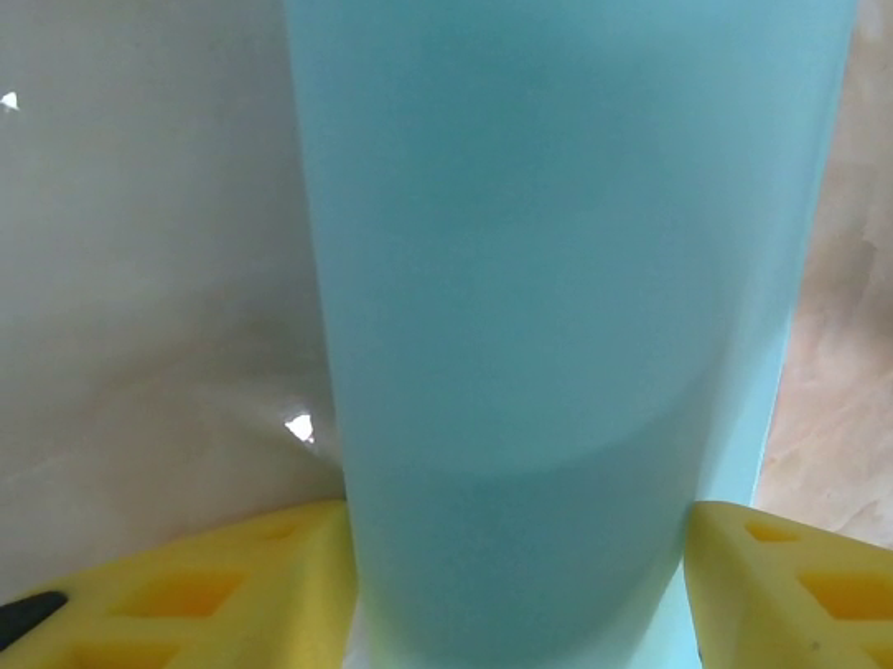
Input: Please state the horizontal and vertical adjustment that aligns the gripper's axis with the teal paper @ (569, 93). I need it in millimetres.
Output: 4 right, 62 up
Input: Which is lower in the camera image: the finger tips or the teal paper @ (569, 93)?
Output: the finger tips
